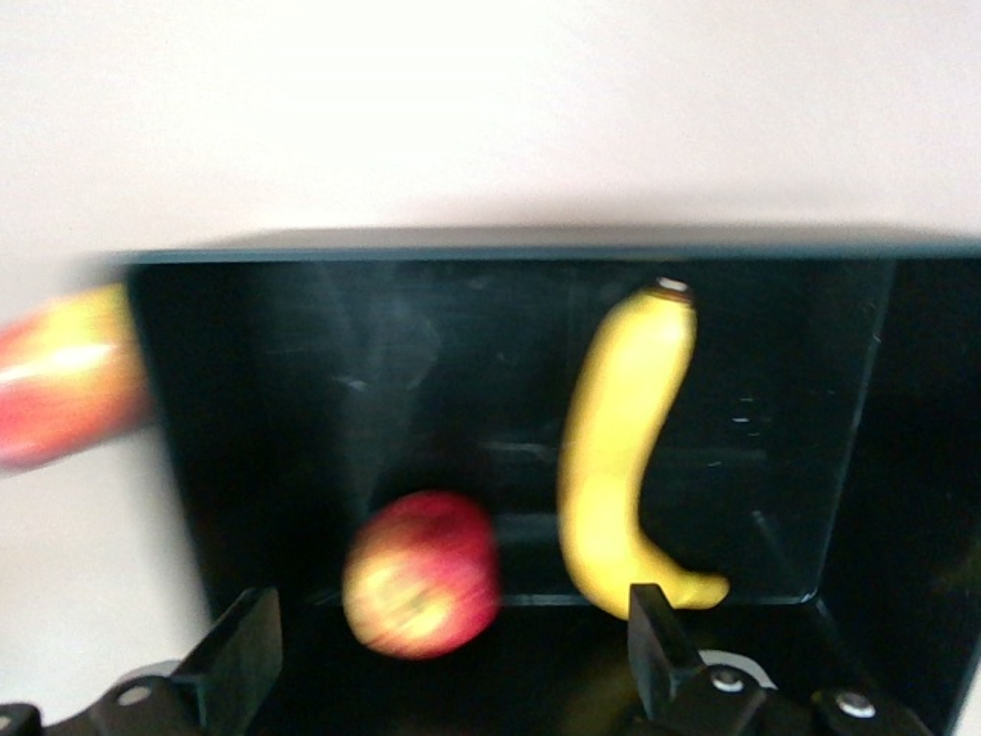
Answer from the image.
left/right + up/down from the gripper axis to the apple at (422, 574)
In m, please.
Left by 0.024m / down by 0.041m.
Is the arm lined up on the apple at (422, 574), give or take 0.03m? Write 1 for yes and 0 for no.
0
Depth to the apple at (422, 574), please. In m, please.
0.277m.
